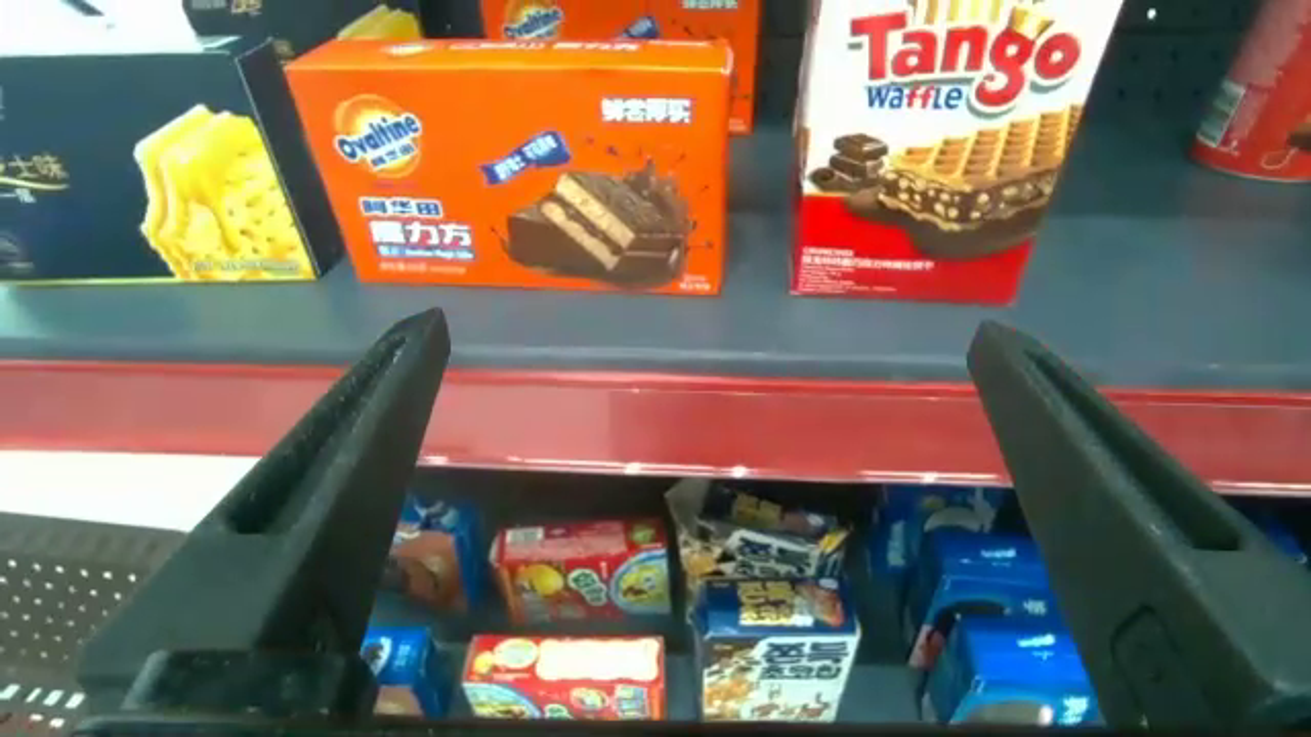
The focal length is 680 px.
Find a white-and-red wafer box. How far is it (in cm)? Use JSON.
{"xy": [945, 80], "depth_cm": 24.1}
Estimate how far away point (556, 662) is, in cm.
52.4
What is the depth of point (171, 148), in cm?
29.4
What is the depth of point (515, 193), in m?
0.285
